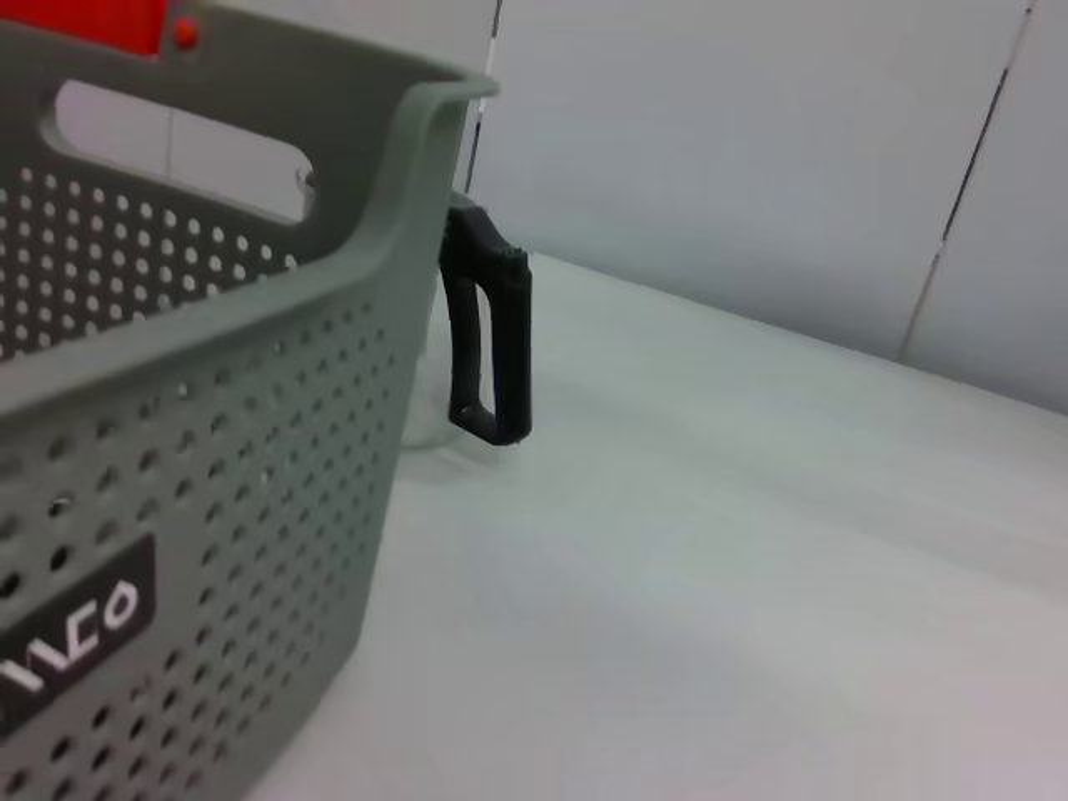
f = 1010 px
Work out how long the black handle at (476, 254) is. No need to be exact.
11 cm
